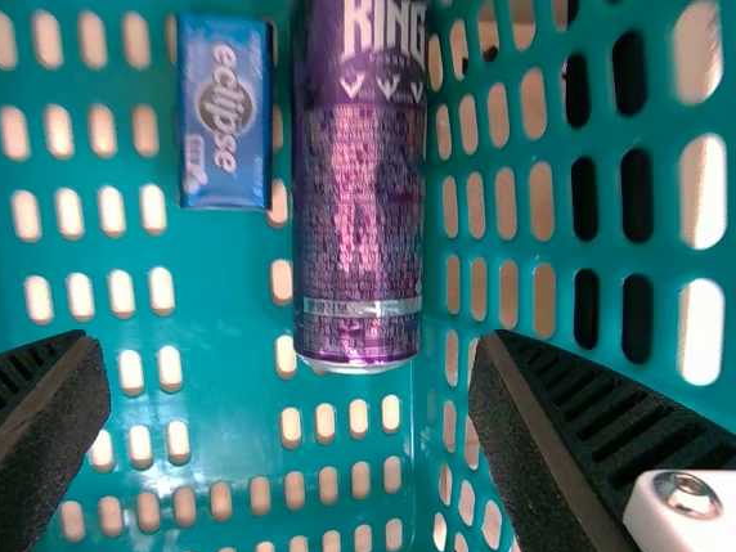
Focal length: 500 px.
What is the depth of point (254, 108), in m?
0.211
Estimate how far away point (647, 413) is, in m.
0.083
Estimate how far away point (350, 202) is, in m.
0.194
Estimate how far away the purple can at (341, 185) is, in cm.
20.5
